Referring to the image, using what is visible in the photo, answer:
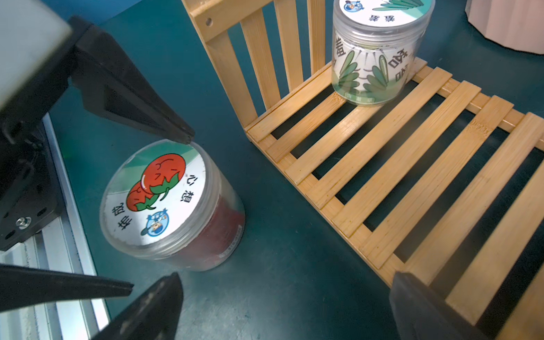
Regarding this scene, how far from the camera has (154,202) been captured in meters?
0.166

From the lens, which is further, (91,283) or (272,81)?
(272,81)

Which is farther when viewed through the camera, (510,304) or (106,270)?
(106,270)

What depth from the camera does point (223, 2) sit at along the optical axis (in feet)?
0.538

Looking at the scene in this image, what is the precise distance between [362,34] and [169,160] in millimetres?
186

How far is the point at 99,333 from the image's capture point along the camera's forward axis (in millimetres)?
72

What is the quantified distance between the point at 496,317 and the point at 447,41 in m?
0.308

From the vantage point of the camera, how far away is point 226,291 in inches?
8.49

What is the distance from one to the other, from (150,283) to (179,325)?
0.048m

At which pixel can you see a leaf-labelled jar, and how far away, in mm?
[379, 45], 195 mm

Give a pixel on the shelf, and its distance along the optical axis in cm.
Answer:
[418, 163], 22.9 cm

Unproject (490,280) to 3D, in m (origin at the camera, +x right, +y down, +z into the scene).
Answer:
(0.164, 0.077, 0.170)

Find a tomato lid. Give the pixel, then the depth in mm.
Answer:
(157, 200), 166 mm

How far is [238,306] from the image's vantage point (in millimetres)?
208

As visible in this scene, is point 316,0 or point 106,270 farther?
point 106,270

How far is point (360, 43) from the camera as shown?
20.0 cm

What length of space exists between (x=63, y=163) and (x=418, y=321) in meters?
0.411

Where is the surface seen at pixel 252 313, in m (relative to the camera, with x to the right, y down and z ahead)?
(-0.016, 0.112, 0.204)

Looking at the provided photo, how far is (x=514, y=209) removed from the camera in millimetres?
188

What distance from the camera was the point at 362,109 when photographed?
0.257 m
